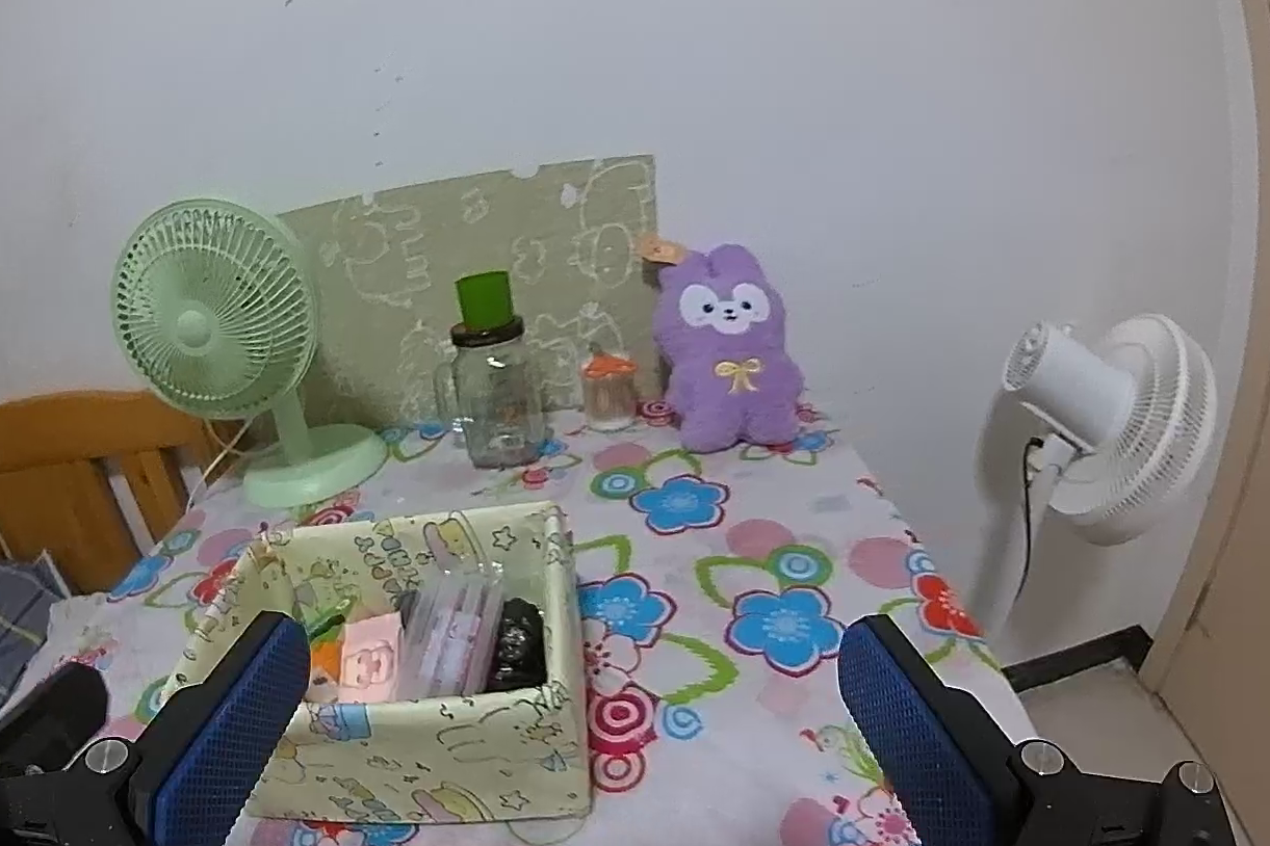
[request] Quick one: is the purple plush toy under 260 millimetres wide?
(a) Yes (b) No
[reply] (a)
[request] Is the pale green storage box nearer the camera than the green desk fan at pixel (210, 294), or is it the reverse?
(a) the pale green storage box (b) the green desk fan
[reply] (a)
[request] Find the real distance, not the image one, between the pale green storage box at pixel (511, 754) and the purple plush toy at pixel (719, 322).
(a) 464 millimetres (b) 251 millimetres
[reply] (a)
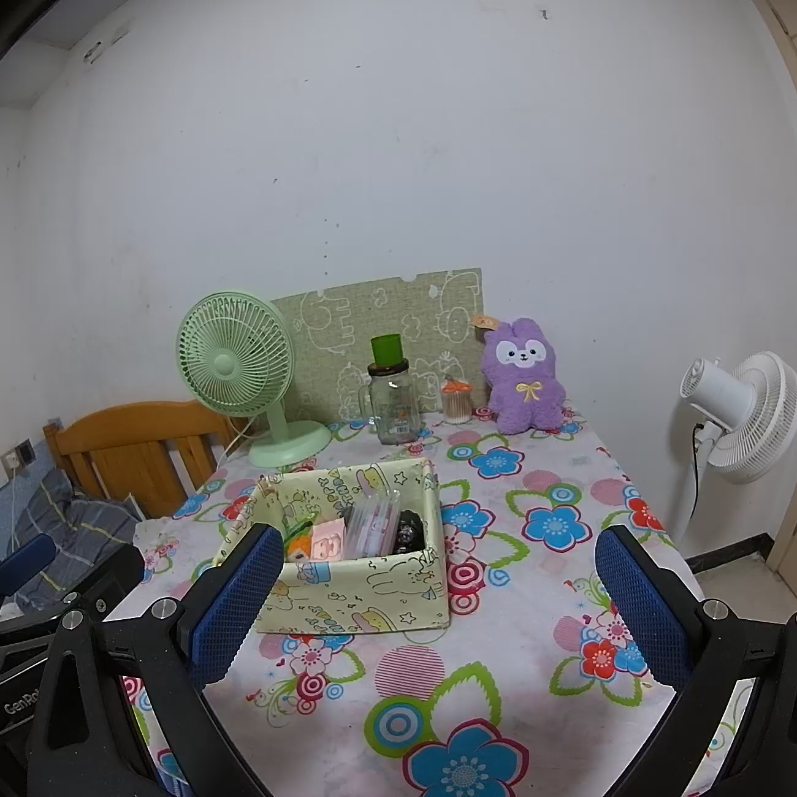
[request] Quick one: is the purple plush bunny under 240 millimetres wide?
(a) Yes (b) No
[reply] (a)
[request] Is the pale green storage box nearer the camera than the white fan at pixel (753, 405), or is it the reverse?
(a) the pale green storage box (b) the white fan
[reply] (a)
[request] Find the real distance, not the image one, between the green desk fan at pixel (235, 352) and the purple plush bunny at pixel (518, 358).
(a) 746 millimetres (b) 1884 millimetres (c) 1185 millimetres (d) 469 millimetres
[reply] (d)
